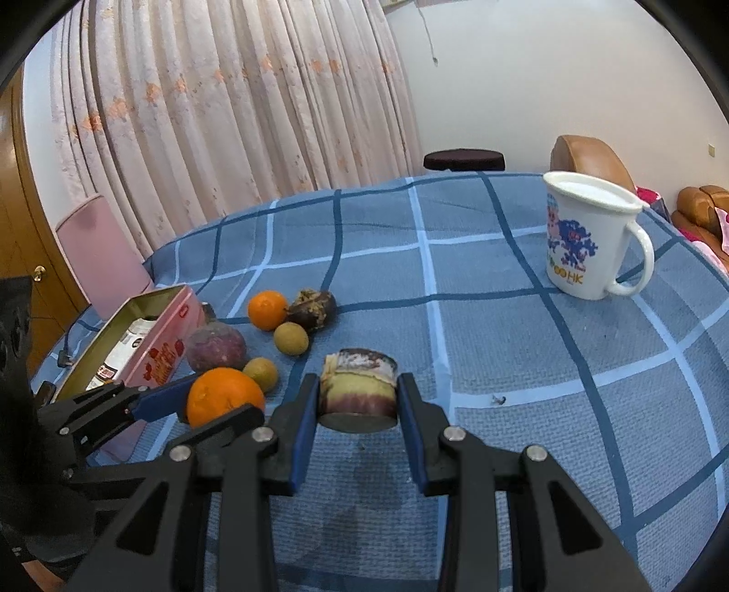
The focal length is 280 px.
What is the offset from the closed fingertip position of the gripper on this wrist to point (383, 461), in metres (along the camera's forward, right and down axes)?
(0.005, 0.014, 0.044)

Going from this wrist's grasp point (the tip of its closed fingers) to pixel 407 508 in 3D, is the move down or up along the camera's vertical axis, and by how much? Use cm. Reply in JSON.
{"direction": "down", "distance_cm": 6.0}

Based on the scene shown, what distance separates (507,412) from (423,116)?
2.602 m

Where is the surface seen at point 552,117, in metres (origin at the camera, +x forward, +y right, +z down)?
(1.354, 1.531, -1.515)

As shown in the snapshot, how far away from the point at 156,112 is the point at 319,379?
1259mm

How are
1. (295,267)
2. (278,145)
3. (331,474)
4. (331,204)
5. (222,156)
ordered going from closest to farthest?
(331,474) → (295,267) → (331,204) → (222,156) → (278,145)

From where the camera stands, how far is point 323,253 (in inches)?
13.59

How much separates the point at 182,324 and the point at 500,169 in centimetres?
206.2

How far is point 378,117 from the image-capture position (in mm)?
1712

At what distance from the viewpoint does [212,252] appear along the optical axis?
16.05 inches

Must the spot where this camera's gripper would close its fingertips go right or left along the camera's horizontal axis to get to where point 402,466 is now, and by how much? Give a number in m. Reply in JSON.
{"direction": "right", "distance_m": 0.023}

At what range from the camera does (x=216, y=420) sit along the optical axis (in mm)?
109

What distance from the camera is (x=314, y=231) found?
0.365 metres

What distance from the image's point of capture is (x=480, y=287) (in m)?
0.231

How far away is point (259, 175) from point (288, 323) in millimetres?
1265

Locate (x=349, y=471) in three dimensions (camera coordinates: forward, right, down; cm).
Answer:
(13.4, -0.4, 8.7)

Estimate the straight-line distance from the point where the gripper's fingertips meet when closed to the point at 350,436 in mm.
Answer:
42

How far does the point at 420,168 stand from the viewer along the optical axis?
2.217m

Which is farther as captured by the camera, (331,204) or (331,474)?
(331,204)

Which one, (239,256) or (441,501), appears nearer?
(441,501)

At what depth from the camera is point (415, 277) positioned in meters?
0.262

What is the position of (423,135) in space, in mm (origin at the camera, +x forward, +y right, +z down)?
(2084, 605, -1580)

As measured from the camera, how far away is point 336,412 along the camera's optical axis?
98 millimetres

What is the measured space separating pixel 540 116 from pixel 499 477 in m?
2.512

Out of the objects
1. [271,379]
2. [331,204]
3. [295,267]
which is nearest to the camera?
[271,379]

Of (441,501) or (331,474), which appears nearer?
(441,501)

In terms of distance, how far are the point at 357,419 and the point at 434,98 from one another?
262.1 centimetres
